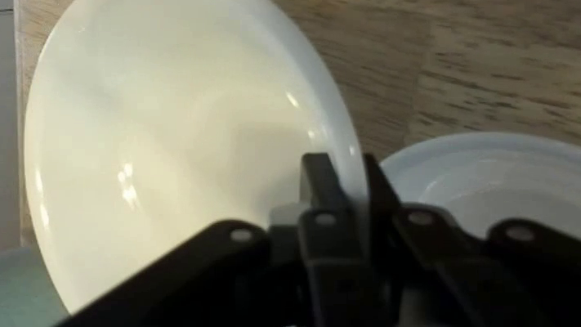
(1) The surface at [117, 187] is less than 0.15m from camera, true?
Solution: No
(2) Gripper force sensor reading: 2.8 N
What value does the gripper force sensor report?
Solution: 2.8 N
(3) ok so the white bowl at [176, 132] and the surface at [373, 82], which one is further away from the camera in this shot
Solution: The surface at [373, 82]
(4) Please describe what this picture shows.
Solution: The picture shows a black gripper at the rim of a glossy white dish, with another white dish to the right on a wooden surface.
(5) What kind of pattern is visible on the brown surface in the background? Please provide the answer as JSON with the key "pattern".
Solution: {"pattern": "wood grain"}
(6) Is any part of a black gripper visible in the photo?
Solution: Yes, it is visible.
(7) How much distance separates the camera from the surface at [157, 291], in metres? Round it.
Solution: 0.10m
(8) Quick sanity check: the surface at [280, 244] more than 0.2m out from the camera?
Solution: No
